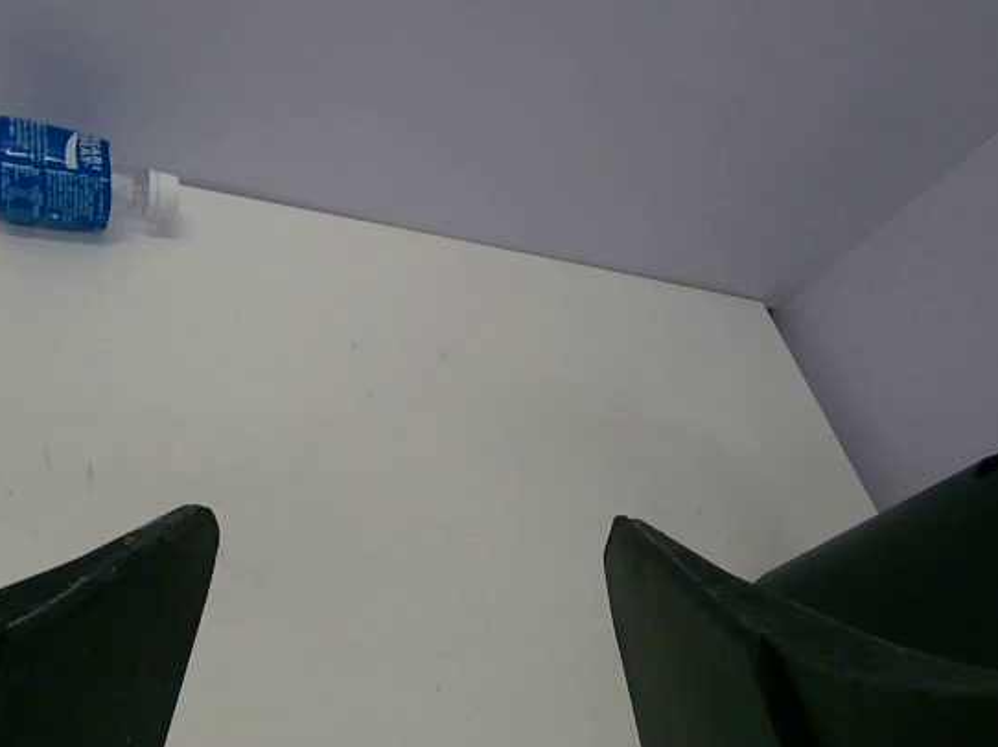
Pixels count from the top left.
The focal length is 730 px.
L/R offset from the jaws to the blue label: 242 millimeters left
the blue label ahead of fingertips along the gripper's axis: 345 millimeters
